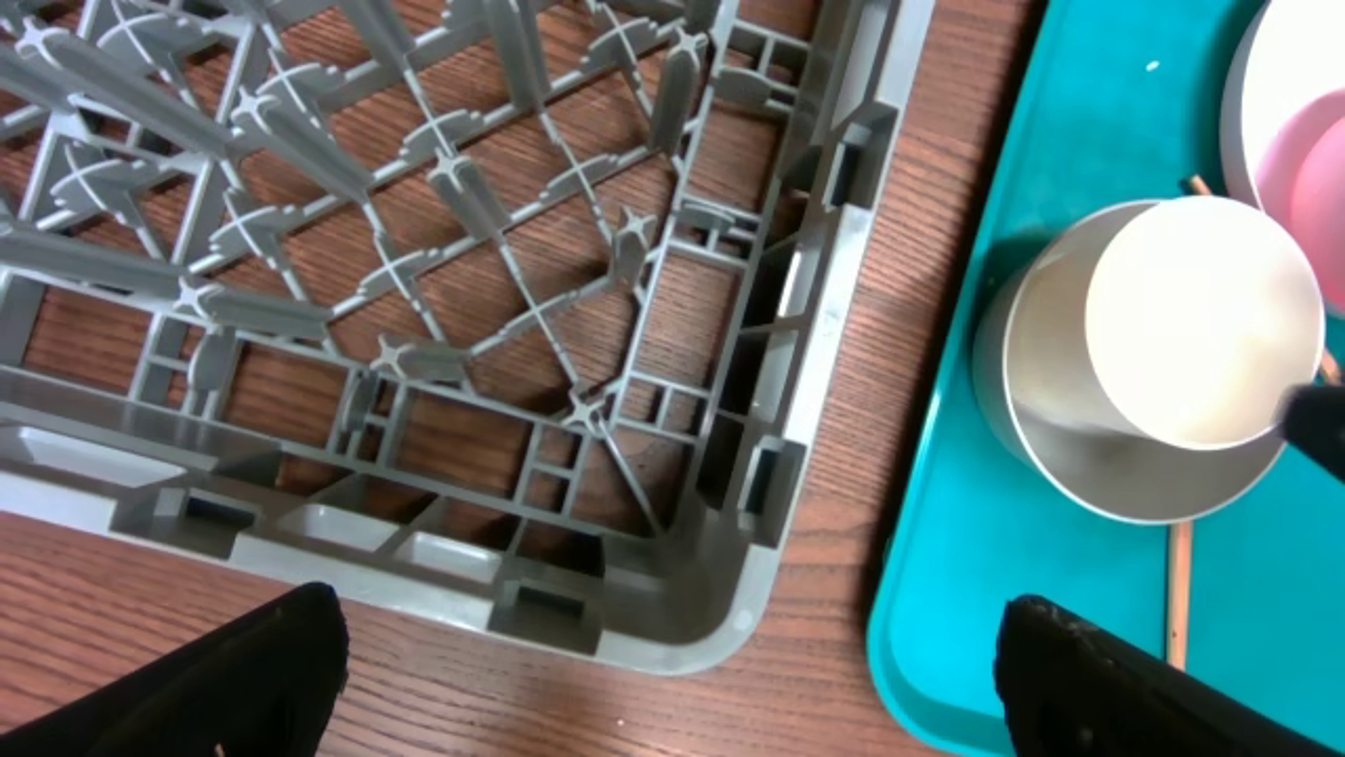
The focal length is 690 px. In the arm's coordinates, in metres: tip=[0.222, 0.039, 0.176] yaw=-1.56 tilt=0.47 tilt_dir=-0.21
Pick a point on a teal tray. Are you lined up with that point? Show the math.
Teal tray: at (1114, 129)
Where the gripper would land: (623, 470)
Offset right in the picture: about 0.214 m
Offset up in the picture: about 0.146 m
Picture right, in the arm's axes = (cos(yaw), sin(yaw)) = (cos(-1.56), sin(-1.56)) = (0.011, -1.000)
Picture up, in the arm's axes = (-sin(yaw), cos(yaw)) = (1.000, 0.011)
Move = offset right * picture right + offset up * picture up = 0.214 * (0.011, -1.000) + 0.146 * (1.000, 0.011) = (0.148, -0.212) m
Goal = tip + move = (0.222, 0.039) + (0.148, -0.212) = (0.370, -0.173) m
Distance to move = sqrt(0.148^2 + (-0.212)^2) = 0.259 m
Lined up (within 0.02 m)? 0.259 >= 0.02, so no
